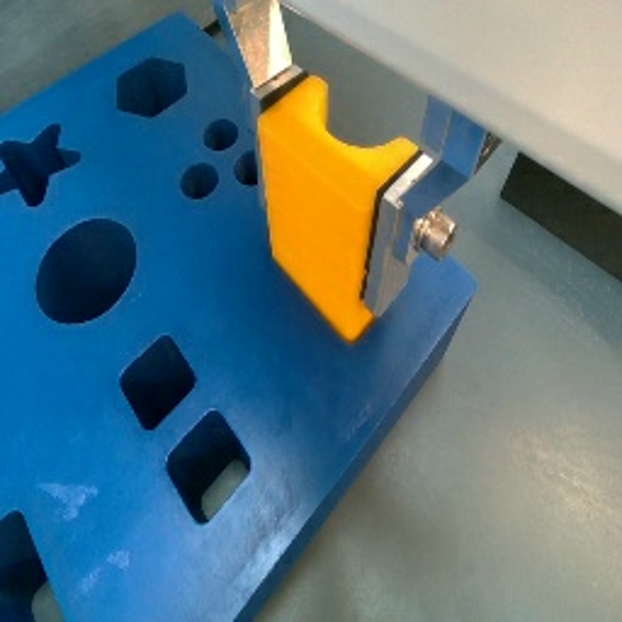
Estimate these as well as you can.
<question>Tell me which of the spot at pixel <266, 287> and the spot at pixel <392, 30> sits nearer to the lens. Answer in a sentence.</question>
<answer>Between the spot at pixel <266, 287> and the spot at pixel <392, 30>, the lens is nearest to the spot at pixel <392, 30>.</answer>
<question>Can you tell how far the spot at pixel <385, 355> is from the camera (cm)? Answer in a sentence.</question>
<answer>From the viewpoint of this photo, the spot at pixel <385, 355> is 14.5 centimetres away.</answer>
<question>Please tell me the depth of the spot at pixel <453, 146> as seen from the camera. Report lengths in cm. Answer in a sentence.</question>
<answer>The spot at pixel <453, 146> appears at a camera distance of 8.6 centimetres.</answer>
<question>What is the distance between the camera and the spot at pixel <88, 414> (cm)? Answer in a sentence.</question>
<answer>The camera sees the spot at pixel <88, 414> at a depth of 13.6 centimetres.</answer>
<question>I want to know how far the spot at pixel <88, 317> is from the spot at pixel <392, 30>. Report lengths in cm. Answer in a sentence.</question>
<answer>From the spot at pixel <88, 317> to the spot at pixel <392, 30> it is 17.6 centimetres.</answer>
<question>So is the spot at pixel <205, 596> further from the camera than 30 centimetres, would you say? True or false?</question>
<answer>False</answer>
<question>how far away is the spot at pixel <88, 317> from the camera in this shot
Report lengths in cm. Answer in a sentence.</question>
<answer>In this image, the depth of the spot at pixel <88, 317> is roughly 18.9 centimetres.</answer>
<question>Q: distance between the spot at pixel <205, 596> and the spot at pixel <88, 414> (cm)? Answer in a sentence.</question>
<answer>The spot at pixel <88, 414> lies at a distance from the spot at pixel <205, 596> of about 6.4 centimetres.</answer>
